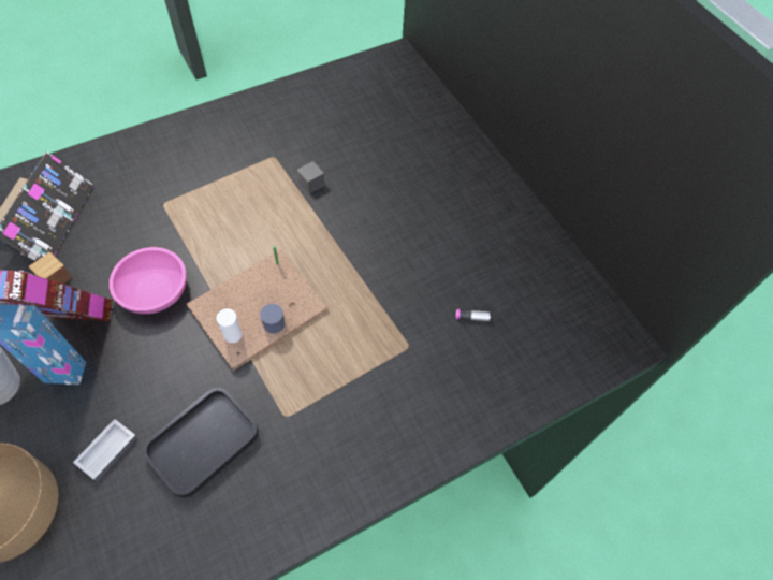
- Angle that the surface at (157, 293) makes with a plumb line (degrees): 90°
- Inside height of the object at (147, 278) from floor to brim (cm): 3.2 centimetres
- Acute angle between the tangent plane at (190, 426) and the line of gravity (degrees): 90°
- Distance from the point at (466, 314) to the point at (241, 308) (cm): 33.9 centimetres
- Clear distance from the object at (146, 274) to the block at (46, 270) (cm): 7.4 centimetres
